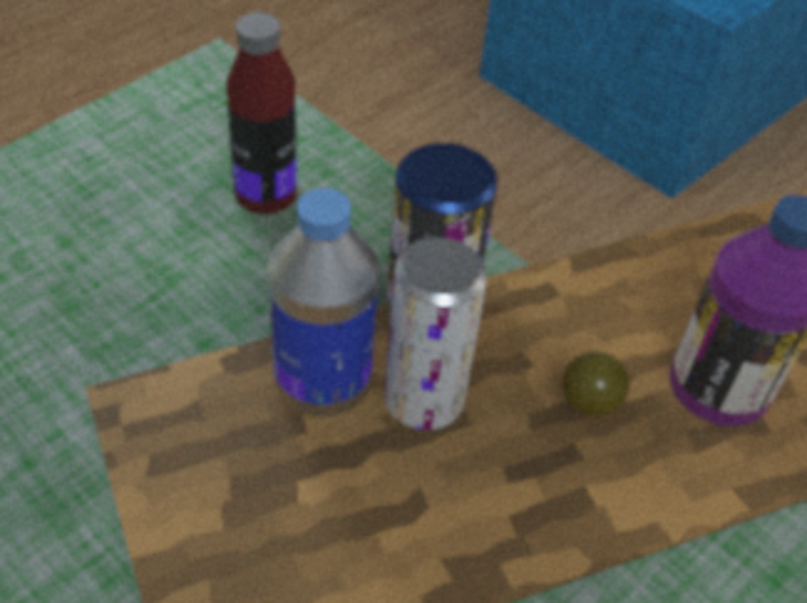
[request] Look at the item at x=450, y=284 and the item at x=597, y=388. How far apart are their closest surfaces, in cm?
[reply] 6.3 cm
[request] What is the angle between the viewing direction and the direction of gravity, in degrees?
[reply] 41 degrees
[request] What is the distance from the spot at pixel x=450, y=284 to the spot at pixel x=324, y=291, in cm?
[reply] 7.3 cm
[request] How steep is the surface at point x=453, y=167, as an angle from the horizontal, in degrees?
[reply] 0 degrees
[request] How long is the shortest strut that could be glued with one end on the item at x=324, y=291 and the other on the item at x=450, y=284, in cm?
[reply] 1.1 cm
